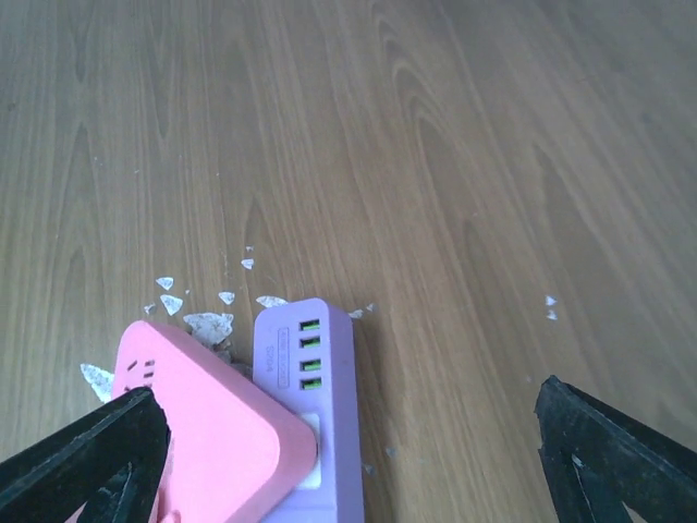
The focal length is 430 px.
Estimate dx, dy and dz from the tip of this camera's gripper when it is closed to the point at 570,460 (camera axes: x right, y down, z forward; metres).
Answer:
(0.045, 0.008, -0.009)

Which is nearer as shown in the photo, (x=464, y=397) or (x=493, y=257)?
(x=464, y=397)

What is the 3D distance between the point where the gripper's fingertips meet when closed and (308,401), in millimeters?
128

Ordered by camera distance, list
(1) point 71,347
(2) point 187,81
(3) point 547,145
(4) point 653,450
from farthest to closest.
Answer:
(2) point 187,81, (3) point 547,145, (1) point 71,347, (4) point 653,450

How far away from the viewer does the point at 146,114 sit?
36.0 cm

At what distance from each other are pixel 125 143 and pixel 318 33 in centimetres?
19.6

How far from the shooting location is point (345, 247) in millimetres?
296

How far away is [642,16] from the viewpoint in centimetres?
36.8

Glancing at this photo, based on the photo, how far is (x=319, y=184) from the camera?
1.046ft

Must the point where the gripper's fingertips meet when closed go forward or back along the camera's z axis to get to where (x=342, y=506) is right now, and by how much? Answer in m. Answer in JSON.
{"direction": "forward", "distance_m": 0.101}

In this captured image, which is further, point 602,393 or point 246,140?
point 246,140

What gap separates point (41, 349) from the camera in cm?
28.0

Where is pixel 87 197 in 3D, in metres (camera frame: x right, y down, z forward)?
(-0.204, -0.051, 0.329)

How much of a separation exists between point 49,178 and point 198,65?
15.7cm

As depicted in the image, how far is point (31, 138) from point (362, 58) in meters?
0.291

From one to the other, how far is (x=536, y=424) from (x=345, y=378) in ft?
0.372

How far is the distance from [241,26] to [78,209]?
0.730 ft

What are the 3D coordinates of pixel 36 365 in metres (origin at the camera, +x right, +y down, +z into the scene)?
(-0.206, 0.067, 0.276)

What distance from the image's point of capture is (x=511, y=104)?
1.109ft

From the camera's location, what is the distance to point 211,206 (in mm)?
317

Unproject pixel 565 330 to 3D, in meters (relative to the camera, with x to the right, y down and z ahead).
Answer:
(0.133, 0.042, 0.262)

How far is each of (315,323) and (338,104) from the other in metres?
0.200

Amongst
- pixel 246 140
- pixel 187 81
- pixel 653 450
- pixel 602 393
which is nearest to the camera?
pixel 653 450

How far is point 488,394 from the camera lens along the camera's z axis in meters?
0.250

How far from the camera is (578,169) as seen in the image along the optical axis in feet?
1.013

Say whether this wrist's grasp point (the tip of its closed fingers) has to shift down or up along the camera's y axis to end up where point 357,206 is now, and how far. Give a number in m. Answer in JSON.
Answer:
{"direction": "up", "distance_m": 0.074}

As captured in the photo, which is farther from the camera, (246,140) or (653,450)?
(246,140)
